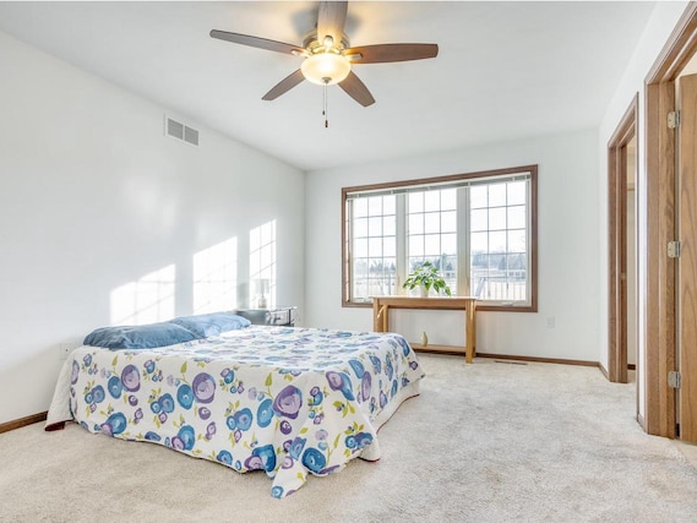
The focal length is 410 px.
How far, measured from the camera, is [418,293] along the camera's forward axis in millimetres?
5049

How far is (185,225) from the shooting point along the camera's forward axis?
3.91 m

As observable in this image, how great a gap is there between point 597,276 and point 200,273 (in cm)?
406

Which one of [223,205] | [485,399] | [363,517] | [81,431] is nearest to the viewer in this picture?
[363,517]

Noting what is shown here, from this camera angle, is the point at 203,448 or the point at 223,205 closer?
the point at 203,448

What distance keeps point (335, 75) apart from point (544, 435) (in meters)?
2.49

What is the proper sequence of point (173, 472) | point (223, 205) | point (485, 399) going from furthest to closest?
point (223, 205) > point (485, 399) > point (173, 472)

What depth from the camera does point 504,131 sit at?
432 cm

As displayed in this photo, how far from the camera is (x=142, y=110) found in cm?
352

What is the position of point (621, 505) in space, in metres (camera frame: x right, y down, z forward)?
(1.14, 1.01, 1.67)

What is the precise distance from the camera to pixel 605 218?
12.6 feet

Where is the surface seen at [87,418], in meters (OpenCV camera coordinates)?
(-1.64, 0.98, 2.61)

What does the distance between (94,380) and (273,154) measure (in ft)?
11.0

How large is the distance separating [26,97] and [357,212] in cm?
371

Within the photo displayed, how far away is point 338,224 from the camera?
5.68m

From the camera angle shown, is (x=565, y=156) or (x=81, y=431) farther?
(x=565, y=156)

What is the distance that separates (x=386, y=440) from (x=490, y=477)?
0.65 meters

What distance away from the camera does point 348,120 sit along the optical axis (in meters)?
4.02

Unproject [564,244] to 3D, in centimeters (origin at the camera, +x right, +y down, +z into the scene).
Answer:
(234, -19, 438)

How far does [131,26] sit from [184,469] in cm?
256

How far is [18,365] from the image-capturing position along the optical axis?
2.68 meters

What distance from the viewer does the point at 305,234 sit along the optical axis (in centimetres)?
587

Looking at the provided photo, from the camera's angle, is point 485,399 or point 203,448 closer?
point 203,448
